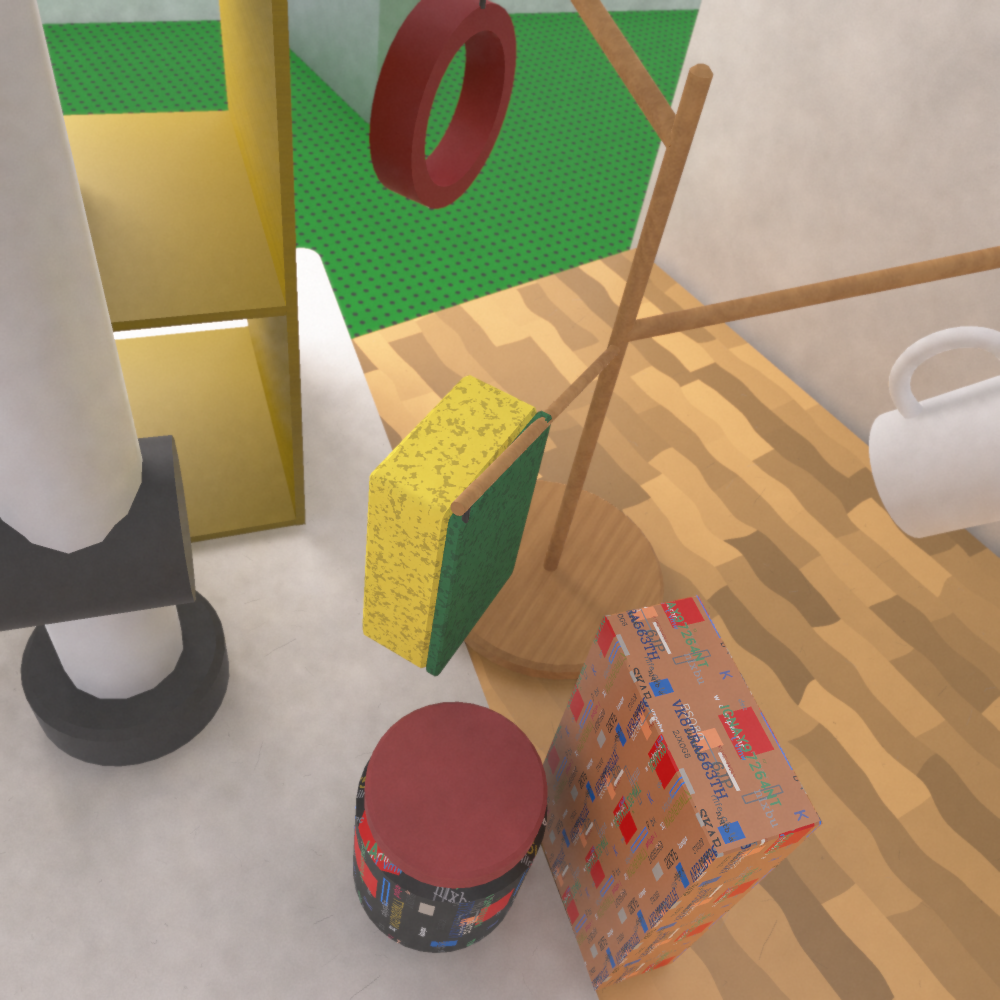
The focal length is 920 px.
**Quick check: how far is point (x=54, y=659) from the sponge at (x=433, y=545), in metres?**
Approx. 0.232 metres.

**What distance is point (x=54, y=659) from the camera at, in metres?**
Approx. 0.443 metres.

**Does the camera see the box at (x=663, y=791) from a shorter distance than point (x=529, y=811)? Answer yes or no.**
Yes.

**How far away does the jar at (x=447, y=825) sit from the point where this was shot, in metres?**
Approx. 0.353 metres.

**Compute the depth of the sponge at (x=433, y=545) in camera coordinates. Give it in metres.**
Approx. 0.326 metres.

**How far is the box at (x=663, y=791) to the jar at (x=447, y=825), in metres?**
Approx. 0.091 metres.

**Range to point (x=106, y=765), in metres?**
Approx. 0.444 metres.

